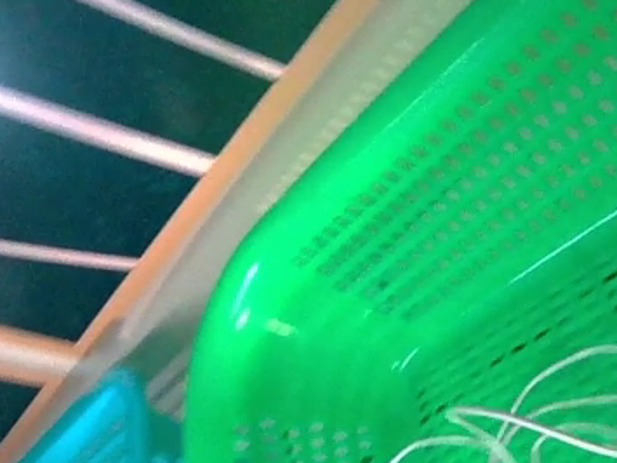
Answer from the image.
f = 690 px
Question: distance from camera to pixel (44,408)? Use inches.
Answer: 16.5 inches

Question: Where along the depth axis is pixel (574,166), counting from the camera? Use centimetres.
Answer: 24.6 centimetres

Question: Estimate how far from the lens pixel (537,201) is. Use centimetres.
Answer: 25.7 centimetres

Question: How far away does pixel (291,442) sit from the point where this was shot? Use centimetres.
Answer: 28.3 centimetres

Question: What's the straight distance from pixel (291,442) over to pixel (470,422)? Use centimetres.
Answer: 7.6 centimetres

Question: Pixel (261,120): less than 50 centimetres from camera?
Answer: Yes

